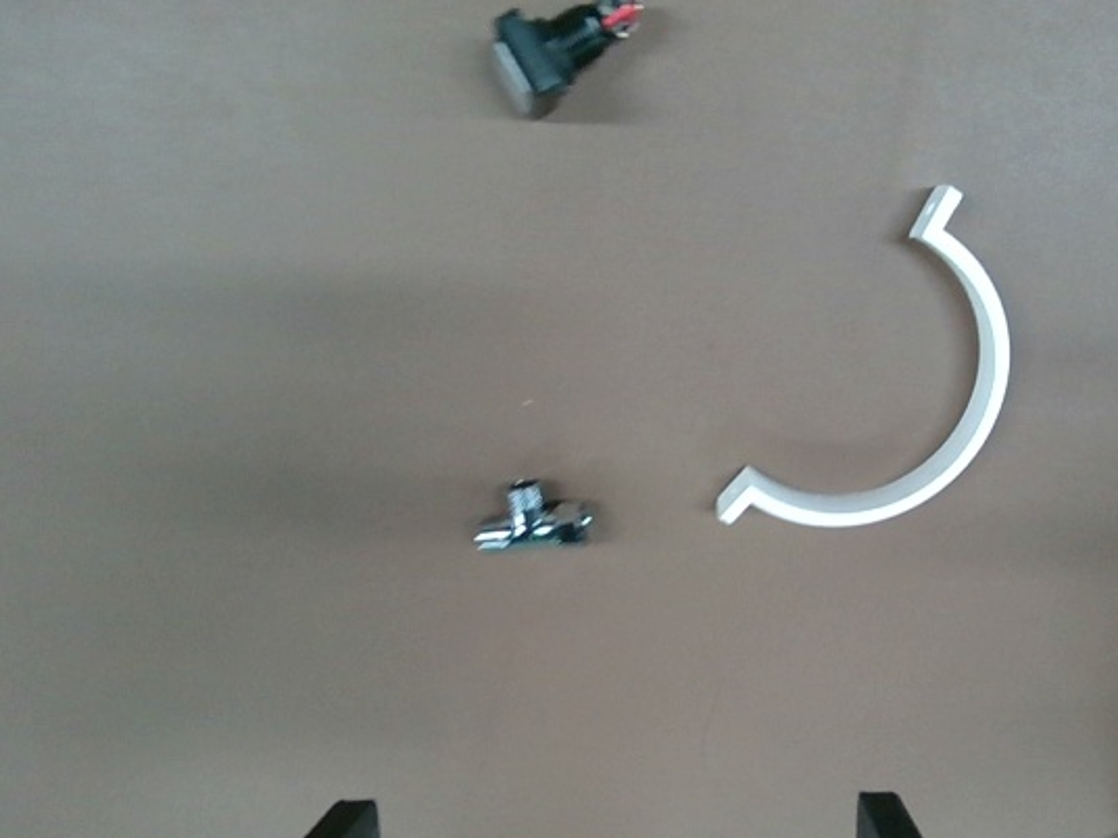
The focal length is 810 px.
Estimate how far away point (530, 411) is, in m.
0.425
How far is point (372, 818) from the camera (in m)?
0.151
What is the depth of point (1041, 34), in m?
0.360
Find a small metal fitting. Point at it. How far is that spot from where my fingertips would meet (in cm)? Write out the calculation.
Where the fingertips would meet: pixel (623, 814), depth ≈ 16.4 cm
Small metal fitting: pixel (530, 524), depth ≈ 43.3 cm
Forward = object depth - fingertip depth = 43.3 - 16.4 = 26.9 cm
Right of the fingertips ≈ -6.6 cm
Down from the fingertips ≈ -5.4 cm
Total distance = sqrt(forward^2 + right^2 + down^2) = sqrt(26.9^2 + (-6.6)^2 + (-5.4)^2) = 28.2 cm
